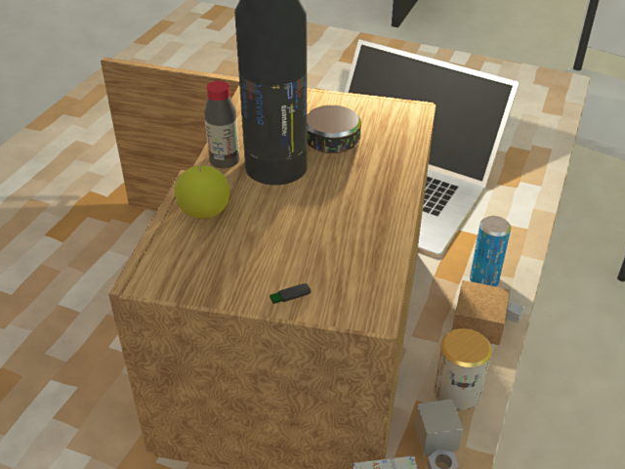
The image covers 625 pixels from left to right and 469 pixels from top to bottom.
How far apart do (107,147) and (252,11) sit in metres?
0.87

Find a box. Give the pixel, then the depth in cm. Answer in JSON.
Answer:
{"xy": [481, 310], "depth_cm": 124.6}

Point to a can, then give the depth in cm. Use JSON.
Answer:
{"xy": [462, 367], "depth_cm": 109.1}

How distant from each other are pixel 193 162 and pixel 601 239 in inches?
65.63

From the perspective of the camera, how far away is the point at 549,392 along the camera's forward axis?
208.1cm

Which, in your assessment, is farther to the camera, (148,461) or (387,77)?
(387,77)

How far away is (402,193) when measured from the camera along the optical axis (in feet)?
3.42

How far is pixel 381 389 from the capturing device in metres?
0.90

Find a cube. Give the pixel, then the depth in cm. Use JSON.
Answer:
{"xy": [515, 312], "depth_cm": 128.5}

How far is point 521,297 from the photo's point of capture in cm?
134.1

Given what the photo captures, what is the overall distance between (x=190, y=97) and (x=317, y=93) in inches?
8.99

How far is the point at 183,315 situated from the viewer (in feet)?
2.91

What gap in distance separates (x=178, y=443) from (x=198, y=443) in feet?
0.10

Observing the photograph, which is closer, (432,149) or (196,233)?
(196,233)

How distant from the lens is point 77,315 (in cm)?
131.0

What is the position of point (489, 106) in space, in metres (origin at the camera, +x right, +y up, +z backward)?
(0.360, 0.259, -1.545)

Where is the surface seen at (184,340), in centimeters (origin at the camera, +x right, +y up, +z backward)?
(-15.3, -12.6, -91.8)

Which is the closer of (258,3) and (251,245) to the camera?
(258,3)

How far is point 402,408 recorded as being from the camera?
1162 millimetres

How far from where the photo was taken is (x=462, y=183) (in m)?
1.57
